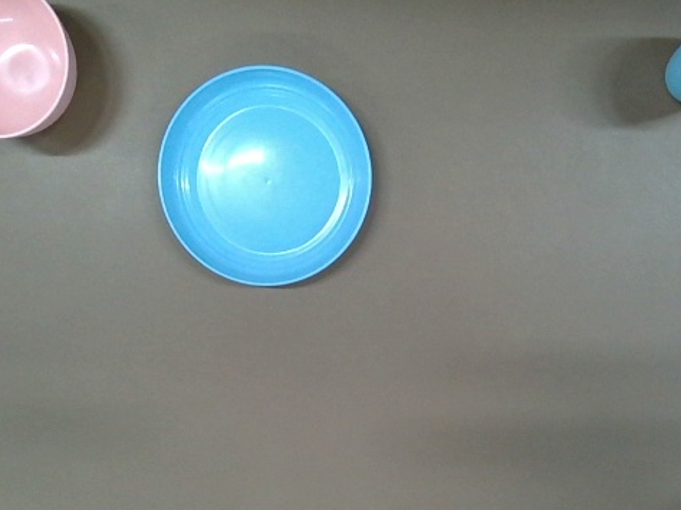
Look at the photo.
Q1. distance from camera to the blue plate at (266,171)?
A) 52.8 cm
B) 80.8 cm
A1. A

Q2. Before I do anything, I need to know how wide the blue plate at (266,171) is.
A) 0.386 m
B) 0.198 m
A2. B

